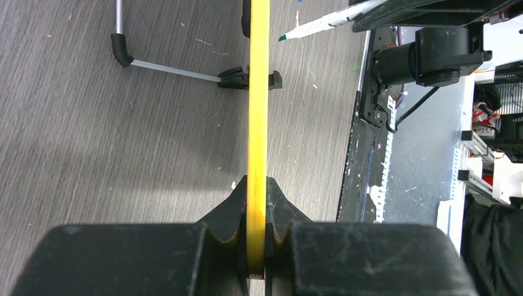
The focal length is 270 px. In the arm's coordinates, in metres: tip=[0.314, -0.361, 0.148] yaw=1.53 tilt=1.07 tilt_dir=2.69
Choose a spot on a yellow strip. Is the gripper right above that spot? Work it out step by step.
Yellow strip: at (262, 101)
Spot straight below the gripper: (178, 174)
Error right in the picture ≈ -0.037 m (measured in the arm's xy plane; from this camera angle, the point appears right of the landing spot)
Error up in the picture ≈ 0.030 m
Picture right, in the arm's axes = (cos(yaw), sin(yaw)) = (cos(1.53), sin(1.53)) = (0.041, 0.999)
Picture up, in the arm's axes = (-sin(yaw), cos(yaw)) = (-0.999, 0.041)
Move = error right × picture right + error up × picture up = -0.037 × (0.041, 0.999) + 0.030 × (-0.999, 0.041) = (-0.031, -0.036) m
Target = tip + move = (0.314, -0.361) + (-0.031, -0.036) = (0.283, -0.397) m
Length of the move = √((-0.031)² + (-0.036)²) = 0.048 m
Lined up (within 0.02 m)? 0.048 ≥ 0.02, so no
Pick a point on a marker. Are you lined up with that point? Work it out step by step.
Marker: at (337, 18)
Spot straight below the gripper: (178, 174)
Error right in the picture ≈ 0.066 m
Error up in the picture ≈ 0.115 m
Picture right, in the arm's axes = (cos(yaw), sin(yaw)) = (cos(1.53), sin(1.53)) = (0.041, 0.999)
Picture up, in the arm's axes = (-sin(yaw), cos(yaw)) = (-0.999, 0.041)
Move = error right × picture right + error up × picture up = 0.066 × (0.041, 0.999) + 0.115 × (-0.999, 0.041) = (-0.112, 0.071) m
Target = tip + move = (0.314, -0.361) + (-0.112, 0.071) = (0.202, -0.290) m
Length of the move = √((-0.112)² + 0.071²) = 0.133 m
Lined up (within 0.02 m)? 0.133 ≥ 0.02, so no
